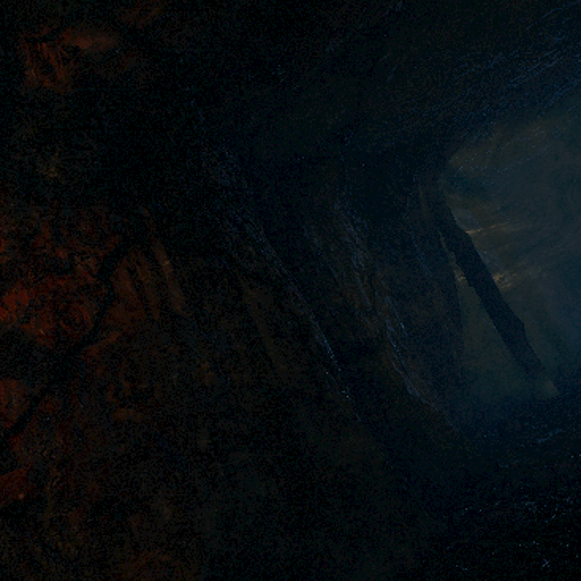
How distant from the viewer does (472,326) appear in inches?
408

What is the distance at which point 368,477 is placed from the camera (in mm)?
4312

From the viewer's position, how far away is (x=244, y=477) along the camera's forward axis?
3.90 m

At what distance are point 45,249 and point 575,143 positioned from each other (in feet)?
40.4

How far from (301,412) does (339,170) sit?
12.3 ft

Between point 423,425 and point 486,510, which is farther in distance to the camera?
point 423,425

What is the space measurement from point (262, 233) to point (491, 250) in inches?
373

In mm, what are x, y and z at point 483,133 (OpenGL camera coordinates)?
(3492, 2871, -9660)

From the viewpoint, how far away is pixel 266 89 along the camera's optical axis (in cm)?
522

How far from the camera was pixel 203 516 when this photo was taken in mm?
3528

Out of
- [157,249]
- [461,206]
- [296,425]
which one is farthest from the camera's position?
[461,206]

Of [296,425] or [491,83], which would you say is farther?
[491,83]

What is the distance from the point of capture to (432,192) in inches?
368

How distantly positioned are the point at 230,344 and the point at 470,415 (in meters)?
5.55

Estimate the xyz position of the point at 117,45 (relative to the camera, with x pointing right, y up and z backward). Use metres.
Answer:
(-1.37, 1.92, -3.89)

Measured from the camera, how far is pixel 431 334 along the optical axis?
8351 millimetres

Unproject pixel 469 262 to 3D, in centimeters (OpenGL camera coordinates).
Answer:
(309, 49, -918)

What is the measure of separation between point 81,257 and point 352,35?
10.9 feet

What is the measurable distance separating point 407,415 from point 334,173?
3267mm

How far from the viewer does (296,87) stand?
5.47 m

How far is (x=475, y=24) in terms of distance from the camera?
5928mm

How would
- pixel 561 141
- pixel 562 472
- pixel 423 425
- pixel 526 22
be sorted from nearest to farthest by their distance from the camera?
1. pixel 562 472
2. pixel 423 425
3. pixel 526 22
4. pixel 561 141
